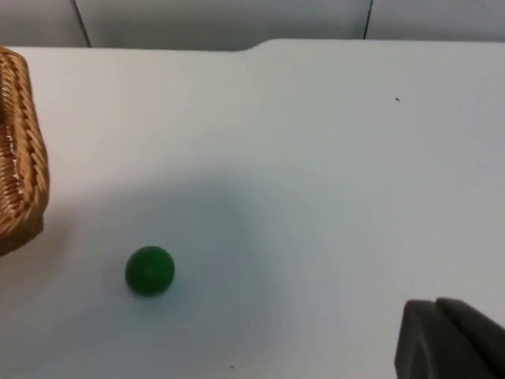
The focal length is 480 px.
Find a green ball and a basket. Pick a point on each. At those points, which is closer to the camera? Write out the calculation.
Green ball: pixel (150, 272), depth ≈ 42.0 cm
Basket: pixel (24, 155), depth ≈ 36.2 cm
Comparison: 36.2 < 42.0
Answer: basket
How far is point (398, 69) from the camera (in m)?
0.609
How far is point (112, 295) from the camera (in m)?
0.442
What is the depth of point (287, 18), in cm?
67.8
